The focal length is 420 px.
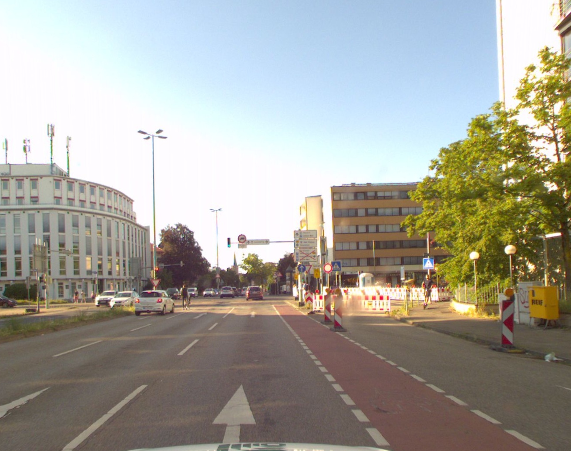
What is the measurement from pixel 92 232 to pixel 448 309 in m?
67.0

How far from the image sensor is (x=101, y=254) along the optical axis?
74835mm

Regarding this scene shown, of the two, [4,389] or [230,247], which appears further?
[230,247]

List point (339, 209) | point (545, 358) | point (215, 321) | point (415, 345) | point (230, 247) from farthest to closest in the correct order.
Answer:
point (339, 209)
point (230, 247)
point (215, 321)
point (415, 345)
point (545, 358)

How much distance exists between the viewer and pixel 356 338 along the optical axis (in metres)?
12.3

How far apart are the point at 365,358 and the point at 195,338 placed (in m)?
5.94

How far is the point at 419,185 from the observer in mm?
24823

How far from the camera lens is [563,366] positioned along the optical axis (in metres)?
8.29

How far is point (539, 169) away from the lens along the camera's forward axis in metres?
15.0

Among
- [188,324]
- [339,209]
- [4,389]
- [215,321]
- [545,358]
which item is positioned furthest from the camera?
[339,209]

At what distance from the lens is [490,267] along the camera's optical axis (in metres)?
21.3

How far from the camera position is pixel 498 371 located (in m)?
7.58

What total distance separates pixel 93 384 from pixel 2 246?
74449 mm

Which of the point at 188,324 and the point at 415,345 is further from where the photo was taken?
the point at 188,324

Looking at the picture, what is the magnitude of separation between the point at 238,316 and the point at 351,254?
2076 inches

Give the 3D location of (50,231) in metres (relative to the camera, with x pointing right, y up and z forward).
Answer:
(-39.42, -0.90, 67.64)

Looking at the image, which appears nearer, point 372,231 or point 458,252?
point 458,252

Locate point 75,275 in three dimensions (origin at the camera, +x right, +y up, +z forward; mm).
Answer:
(-36693, -8523, 69579)

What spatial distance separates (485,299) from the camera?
780 inches

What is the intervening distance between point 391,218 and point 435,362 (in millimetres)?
68443

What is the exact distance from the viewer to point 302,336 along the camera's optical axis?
12.8 metres

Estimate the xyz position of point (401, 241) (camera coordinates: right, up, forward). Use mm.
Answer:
(19610, -3049, 75125)

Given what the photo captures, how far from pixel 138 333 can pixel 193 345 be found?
4353 mm
